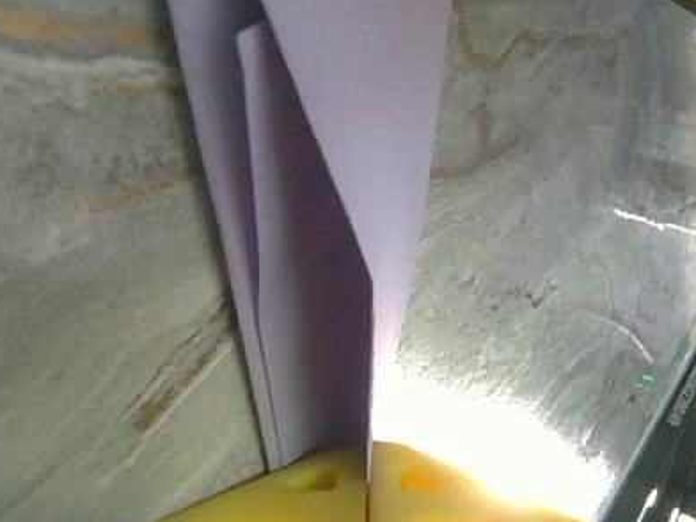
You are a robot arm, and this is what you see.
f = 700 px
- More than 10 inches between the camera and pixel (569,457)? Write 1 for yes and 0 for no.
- 0
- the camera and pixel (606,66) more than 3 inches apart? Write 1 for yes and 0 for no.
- 1
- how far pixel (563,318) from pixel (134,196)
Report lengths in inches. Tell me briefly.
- Pixel (563,318) and pixel (134,196) are 4.9 inches apart.
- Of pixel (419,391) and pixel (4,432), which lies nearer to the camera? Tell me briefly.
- Comparing pixel (419,391) with pixel (4,432), the nearer to the camera is pixel (4,432).
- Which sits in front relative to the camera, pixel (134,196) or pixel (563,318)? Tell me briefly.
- Between pixel (134,196) and pixel (563,318), the one that comes first in depth is pixel (134,196).
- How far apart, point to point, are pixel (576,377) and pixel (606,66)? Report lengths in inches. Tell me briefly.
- The actual distance between pixel (576,377) and pixel (606,66) is close to 3.3 inches.
